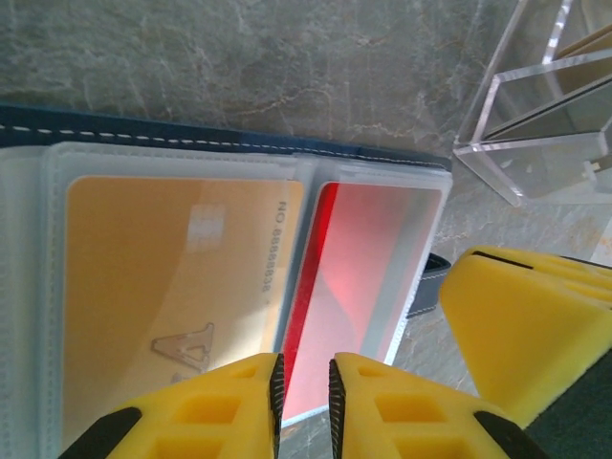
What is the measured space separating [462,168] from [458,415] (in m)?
0.130

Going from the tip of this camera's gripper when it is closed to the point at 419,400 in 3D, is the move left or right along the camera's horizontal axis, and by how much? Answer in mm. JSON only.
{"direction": "right", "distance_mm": 21}

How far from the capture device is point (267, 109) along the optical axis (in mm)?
92

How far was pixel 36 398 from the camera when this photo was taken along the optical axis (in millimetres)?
75

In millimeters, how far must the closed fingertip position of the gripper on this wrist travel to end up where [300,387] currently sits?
37

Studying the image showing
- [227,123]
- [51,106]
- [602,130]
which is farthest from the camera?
[602,130]

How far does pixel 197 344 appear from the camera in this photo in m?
0.089

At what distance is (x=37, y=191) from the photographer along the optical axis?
6.2cm

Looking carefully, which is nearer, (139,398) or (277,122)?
(139,398)

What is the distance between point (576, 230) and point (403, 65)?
361mm

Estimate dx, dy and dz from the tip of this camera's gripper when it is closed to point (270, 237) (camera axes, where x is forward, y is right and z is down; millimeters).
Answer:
(1, -9, -33)

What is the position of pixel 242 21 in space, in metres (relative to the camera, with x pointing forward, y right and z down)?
(0.079, -0.013, -0.044)

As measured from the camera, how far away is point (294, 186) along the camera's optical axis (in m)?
0.094

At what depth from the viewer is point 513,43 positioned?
0.150 metres

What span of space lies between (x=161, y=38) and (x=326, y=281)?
0.075m

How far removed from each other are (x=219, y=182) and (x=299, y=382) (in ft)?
0.254

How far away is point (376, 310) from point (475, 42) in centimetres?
10.5

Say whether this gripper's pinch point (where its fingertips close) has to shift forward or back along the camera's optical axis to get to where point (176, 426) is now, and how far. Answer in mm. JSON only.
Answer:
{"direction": "back", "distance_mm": 35}

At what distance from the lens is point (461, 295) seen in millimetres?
98

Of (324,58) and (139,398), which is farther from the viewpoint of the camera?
(324,58)

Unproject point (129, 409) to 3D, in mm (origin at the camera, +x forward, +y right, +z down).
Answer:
(63, -29, 30)

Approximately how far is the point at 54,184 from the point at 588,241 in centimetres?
54.4

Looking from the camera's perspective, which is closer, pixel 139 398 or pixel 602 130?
pixel 139 398

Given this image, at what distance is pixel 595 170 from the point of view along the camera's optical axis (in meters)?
0.159

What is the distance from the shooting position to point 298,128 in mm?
100

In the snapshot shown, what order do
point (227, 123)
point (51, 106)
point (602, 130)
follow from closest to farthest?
point (51, 106), point (227, 123), point (602, 130)

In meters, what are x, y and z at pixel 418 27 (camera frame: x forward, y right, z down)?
(0.115, 0.036, -0.063)
